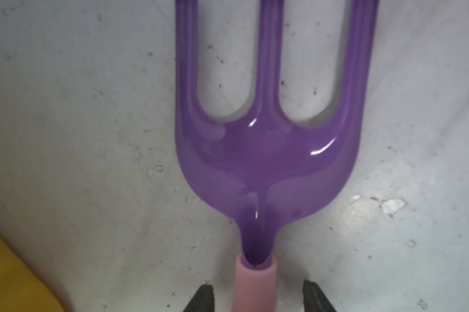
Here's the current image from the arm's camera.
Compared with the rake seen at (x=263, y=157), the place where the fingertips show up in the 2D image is lower.
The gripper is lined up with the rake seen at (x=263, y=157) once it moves 0.004 m right and 0.060 m up.
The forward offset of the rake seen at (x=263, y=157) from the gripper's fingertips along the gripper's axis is 0.008 m.
